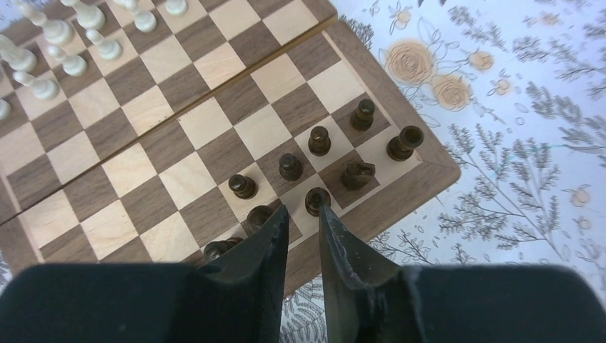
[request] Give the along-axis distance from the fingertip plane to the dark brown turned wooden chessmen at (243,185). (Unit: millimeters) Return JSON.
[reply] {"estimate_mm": 32}
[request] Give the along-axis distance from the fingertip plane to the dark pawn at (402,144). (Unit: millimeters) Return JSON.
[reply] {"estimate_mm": 51}
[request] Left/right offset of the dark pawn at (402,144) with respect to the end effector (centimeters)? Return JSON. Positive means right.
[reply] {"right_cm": 5.9}
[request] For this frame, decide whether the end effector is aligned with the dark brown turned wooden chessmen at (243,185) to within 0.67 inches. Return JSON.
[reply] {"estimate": false}
